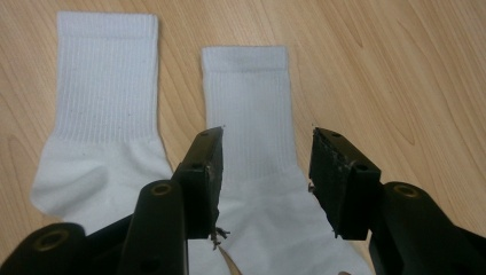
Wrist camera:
the ribbed cuff at (232, 59) span across (mm): 19
the ribbed cuff at (232, 59) tip-to-tip length (mm): 71
est. distance the white sock at (281, 242) to the ribbed cuff at (232, 59) (mm): 150
the white sock at (281, 242) depth (from camera) (mm): 194
